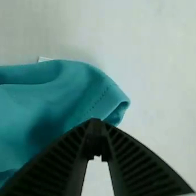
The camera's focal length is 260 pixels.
**If you measured from the camera, how much farther would the teal shirt located at [6, 119] be than the spot at [33, 190]? A rough figure will do.**
65 millimeters

**Depth reading at the spot at [80, 12]? A rough figure will do.**
157 millimeters

**Given 100 millimeters, is the spot at [146, 59] nearer the camera than that?**
No

